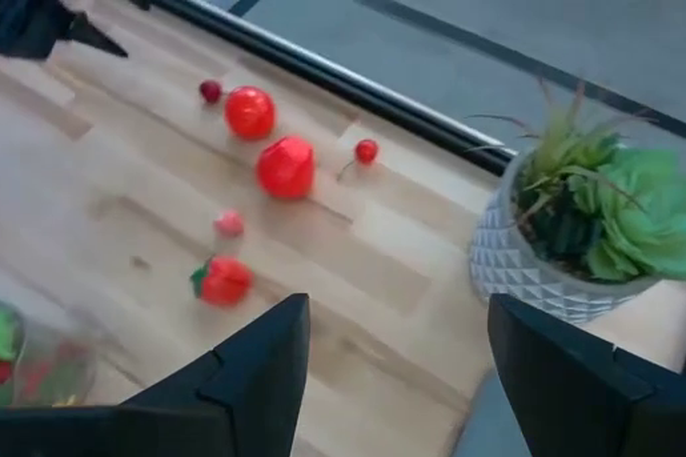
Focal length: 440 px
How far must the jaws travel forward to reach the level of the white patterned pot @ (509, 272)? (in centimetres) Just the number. 19.8
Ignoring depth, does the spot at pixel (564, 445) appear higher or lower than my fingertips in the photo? Lower.
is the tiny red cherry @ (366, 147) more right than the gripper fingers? No.
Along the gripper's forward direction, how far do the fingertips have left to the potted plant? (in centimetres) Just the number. 15.7
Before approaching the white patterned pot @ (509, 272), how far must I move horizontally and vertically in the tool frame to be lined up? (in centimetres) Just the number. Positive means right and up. (9.4, -8.2)
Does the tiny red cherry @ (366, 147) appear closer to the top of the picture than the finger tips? Yes.
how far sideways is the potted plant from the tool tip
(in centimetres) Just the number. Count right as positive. 13.1
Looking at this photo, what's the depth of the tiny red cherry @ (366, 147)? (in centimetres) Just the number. 45.5
